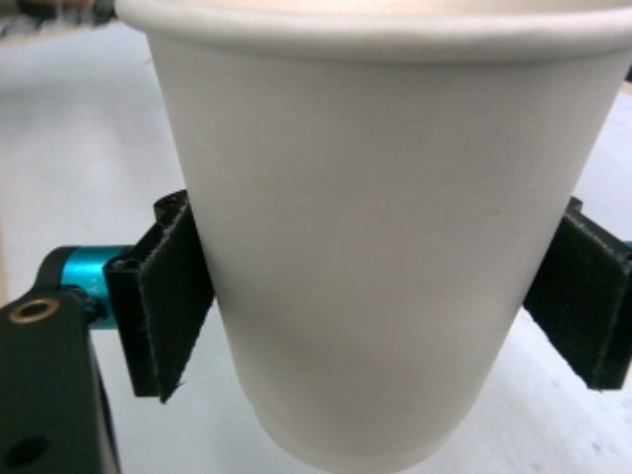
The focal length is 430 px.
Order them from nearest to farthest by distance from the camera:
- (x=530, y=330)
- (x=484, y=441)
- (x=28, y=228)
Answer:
1. (x=484, y=441)
2. (x=530, y=330)
3. (x=28, y=228)

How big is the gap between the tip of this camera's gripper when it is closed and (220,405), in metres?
0.11

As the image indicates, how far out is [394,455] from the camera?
97 mm

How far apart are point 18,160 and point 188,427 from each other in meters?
0.26

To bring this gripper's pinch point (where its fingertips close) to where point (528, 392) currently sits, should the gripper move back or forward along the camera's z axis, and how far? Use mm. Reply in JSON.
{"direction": "forward", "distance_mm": 74}

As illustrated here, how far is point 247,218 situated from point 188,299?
0.03 metres

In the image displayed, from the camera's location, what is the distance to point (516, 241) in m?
0.06

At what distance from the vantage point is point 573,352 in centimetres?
7.8

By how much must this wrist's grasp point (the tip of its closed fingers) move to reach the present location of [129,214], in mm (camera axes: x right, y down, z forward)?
(-129, -21, 162)

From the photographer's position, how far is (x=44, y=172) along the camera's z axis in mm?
307

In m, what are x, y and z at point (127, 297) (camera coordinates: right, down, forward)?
(-0.031, 0.010, 0.071)

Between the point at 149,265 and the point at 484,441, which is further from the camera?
the point at 484,441

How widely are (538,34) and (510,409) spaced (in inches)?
7.07

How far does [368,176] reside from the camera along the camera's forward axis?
51 mm

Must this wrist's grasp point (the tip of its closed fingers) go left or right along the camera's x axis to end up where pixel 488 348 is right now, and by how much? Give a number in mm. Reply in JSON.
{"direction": "right", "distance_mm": 21}

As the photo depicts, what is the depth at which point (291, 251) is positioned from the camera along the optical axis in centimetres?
6.2

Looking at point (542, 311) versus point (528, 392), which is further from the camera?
point (528, 392)

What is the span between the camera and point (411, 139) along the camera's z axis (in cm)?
4.7

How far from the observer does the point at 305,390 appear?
0.274ft

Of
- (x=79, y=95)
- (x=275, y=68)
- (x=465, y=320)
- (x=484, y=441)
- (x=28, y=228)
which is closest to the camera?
(x=275, y=68)

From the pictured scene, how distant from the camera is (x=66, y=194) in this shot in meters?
0.29

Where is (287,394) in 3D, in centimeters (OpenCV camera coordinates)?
(-0.6, 3.2, 8.7)

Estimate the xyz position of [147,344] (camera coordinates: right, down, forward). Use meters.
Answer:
(-0.028, 0.018, 0.073)

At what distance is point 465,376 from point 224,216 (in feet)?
0.18

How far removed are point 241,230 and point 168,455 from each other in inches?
5.73

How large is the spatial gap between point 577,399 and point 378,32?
0.20 meters

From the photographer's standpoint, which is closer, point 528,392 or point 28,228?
point 528,392
